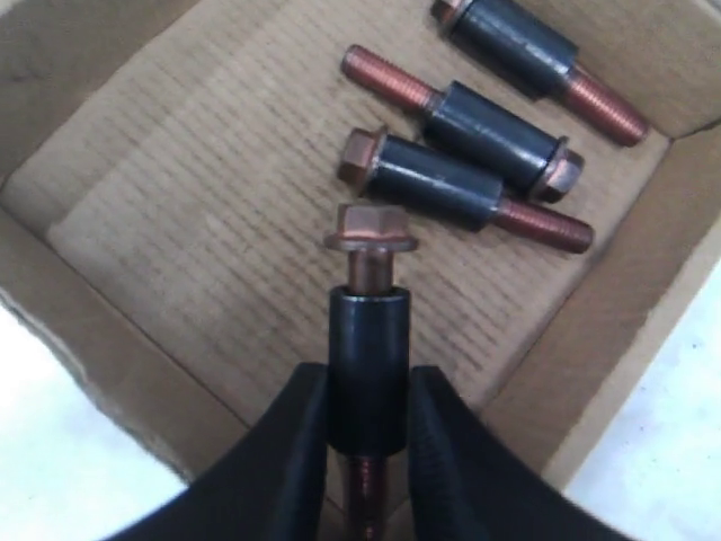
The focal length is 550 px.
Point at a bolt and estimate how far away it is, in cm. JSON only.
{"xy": [372, 231], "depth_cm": 11.0}
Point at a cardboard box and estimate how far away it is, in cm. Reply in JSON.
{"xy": [171, 194], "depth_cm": 15.3}
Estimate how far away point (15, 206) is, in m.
0.146
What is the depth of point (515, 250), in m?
0.162
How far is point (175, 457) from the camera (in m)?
0.107
